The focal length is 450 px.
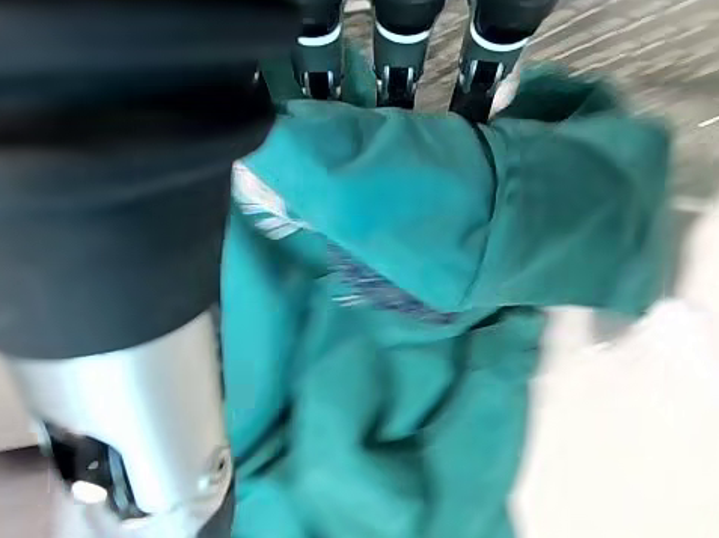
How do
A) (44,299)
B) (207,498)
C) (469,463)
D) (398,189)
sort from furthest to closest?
(469,463), (398,189), (207,498), (44,299)

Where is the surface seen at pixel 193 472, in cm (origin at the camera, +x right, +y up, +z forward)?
(-2.9, -3.6, 8.2)

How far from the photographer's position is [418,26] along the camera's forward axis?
12.8 centimetres

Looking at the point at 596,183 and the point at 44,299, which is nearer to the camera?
the point at 44,299

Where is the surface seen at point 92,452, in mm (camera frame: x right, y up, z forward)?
(-42, -29, 73)

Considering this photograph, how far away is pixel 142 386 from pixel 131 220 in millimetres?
29

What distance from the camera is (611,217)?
5.69 inches

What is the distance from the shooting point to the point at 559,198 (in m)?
0.13

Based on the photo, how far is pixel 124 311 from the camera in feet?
0.20

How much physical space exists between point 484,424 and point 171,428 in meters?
0.17

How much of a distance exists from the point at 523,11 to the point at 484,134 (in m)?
0.04

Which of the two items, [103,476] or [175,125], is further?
[103,476]

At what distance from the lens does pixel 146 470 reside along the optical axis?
0.251 feet

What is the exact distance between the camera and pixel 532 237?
0.13 metres

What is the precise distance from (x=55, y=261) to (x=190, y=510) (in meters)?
0.05

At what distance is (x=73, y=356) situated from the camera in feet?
0.22

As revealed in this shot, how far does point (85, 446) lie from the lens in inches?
2.86

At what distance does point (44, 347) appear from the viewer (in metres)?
0.07

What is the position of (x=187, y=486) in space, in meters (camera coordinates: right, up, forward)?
(-0.030, -0.038, 0.082)

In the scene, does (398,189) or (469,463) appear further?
(469,463)

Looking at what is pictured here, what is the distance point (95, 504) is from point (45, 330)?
3.3 centimetres

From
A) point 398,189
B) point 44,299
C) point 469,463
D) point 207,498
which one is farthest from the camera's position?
point 469,463

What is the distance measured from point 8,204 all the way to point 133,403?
0.04 m
